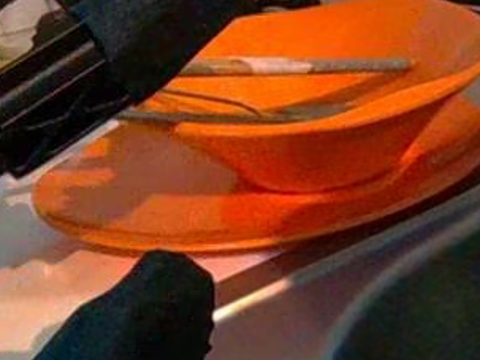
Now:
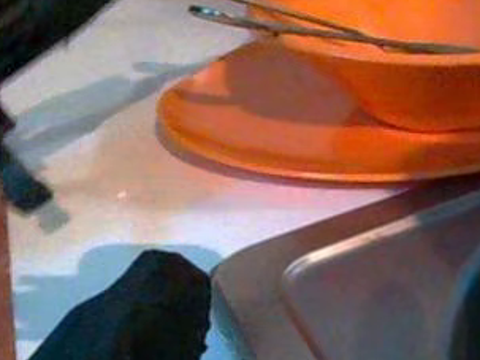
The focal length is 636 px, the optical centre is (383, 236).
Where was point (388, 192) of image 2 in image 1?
[265, 256]
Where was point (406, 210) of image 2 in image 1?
[283, 271]
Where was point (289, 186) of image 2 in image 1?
hidden
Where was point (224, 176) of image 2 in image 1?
[104, 256]
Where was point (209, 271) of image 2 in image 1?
hidden
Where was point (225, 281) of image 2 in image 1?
out of view
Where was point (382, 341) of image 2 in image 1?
out of view
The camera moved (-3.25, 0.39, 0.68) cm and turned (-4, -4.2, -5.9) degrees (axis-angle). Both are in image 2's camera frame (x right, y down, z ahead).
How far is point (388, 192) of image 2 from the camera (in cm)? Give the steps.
In image 1: (265, 256)
Lens distortion: small
Without the rotation = (265, 256) rotated by (4, 4.2, 5.9) degrees = (313, 202)
Parallax in x = 313 - 388 = -75 px
Pixels from centre = 313 - 383 = -70 px
Depth = (focal length * move right - pixels from centre * move ahead) / parallax = (636 * (-3.25) - (-70) * 0.68) / (-75) = (-2067 - (-47.6)) / (-75) = -2019.4 / (-75) = 26.9 cm
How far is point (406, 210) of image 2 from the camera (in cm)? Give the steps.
In image 1: (283, 271)
Lens distortion: small
Without the rotation = (283, 271) rotated by (4, 4.2, 5.9) degrees = (330, 219)
Parallax in x = 330 - 406 = -76 px
Pixels from centre = 330 - 383 = -53 px
Depth = (focal length * move right - pixels from centre * move ahead) / parallax = (636 * (-3.25) - (-53) * 0.68) / (-76) = (-2067 - (-36.04)) / (-76) = -2030.96 / (-76) = 26.7 cm
